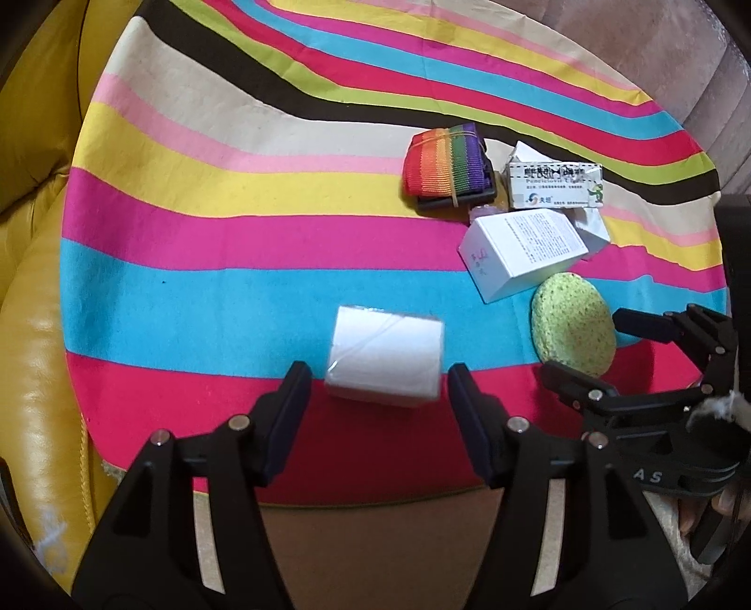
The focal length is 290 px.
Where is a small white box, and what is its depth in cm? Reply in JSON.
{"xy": [385, 359], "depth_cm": 10.9}
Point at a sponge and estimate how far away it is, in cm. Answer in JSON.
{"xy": [570, 331], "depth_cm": 15.6}
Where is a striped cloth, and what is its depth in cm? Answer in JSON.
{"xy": [211, 290], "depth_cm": 15.1}
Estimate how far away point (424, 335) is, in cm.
11.5
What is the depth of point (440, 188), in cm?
17.3
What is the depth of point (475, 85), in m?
0.34
